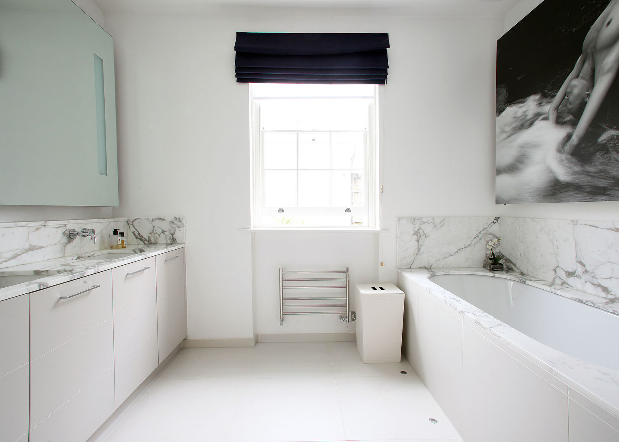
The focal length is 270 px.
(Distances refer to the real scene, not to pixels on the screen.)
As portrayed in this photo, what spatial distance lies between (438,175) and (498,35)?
4.04ft

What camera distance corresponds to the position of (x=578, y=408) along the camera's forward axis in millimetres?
739

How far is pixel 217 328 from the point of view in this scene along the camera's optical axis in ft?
7.25

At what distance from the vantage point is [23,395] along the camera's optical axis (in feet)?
3.02

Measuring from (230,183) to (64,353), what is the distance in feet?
4.66

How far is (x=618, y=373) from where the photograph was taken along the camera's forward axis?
805 millimetres

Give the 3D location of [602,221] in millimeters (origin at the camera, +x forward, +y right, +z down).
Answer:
(1495, 1607, 1)

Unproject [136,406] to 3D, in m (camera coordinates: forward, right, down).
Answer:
(1.53, -0.97, 1.05)

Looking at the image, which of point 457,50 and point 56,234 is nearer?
point 56,234

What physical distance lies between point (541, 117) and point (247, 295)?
240cm

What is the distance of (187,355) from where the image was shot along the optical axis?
6.85 ft

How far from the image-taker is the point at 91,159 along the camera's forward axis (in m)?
1.83

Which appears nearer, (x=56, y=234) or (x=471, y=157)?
(x=56, y=234)

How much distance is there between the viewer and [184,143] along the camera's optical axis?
85.6 inches

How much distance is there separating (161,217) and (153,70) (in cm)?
117

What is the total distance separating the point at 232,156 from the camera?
218cm

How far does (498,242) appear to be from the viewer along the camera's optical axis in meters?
2.22

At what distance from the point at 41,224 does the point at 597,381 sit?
2.43m

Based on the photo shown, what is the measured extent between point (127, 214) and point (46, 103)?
91 cm

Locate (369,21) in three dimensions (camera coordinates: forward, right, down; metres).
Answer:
(2.17, 0.48, -1.58)
